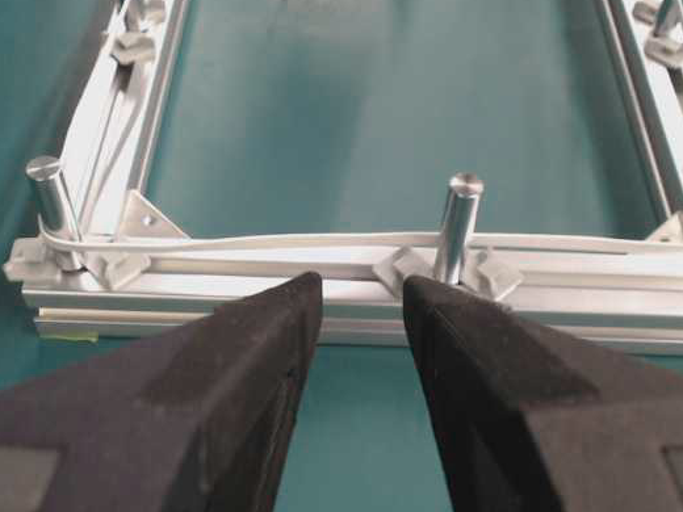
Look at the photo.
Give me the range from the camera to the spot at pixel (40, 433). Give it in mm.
74 millimeters
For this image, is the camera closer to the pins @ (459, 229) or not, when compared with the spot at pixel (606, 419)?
no
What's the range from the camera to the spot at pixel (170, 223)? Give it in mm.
354 millimeters
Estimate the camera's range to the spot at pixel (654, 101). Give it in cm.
41.5 centimeters
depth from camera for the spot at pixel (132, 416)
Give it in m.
0.076 meters
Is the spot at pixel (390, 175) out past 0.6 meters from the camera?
no
